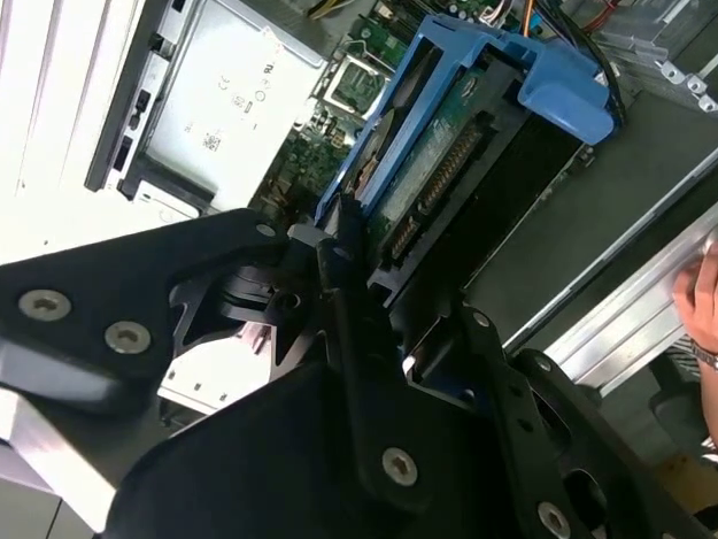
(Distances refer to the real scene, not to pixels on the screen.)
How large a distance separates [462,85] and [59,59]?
0.459 metres

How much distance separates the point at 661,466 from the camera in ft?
7.033

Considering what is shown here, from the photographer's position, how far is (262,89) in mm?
283

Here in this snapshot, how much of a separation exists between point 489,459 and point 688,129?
1.165 feet

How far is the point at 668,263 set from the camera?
1.721 feet

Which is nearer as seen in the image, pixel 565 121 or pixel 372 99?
pixel 565 121

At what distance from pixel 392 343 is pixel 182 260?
0.044 m

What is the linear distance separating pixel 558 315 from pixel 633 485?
28.3 centimetres

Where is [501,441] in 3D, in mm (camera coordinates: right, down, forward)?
(25, 30, 79)

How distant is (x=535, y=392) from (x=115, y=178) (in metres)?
0.301

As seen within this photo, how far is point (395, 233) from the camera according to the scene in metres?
0.125

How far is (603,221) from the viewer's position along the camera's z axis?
354 mm

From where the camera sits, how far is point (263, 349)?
1.886 ft

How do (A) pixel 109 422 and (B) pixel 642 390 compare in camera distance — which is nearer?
(A) pixel 109 422

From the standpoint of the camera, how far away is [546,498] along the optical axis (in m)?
0.071

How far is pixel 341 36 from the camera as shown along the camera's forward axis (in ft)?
1.299

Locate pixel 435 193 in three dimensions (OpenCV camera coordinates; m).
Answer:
(0.020, -0.020, 0.119)

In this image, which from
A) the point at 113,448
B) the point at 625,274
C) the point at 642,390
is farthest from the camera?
the point at 642,390

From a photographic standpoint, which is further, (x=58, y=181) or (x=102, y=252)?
(x=58, y=181)

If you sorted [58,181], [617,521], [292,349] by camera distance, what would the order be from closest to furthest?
[617,521] → [292,349] → [58,181]

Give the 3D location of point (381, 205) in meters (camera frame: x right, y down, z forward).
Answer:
(0.007, -0.020, 0.144)

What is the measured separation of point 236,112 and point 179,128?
0.040 metres

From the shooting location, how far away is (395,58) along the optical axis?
0.400 meters
